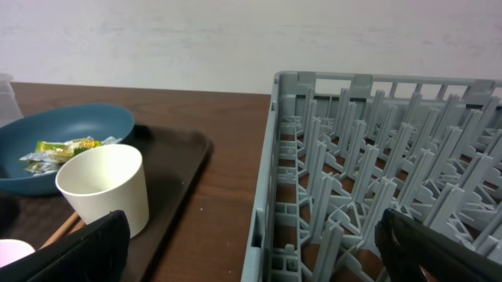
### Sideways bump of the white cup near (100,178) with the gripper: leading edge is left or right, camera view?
left

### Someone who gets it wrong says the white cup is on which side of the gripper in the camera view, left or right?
right

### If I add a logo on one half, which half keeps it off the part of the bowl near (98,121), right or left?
right

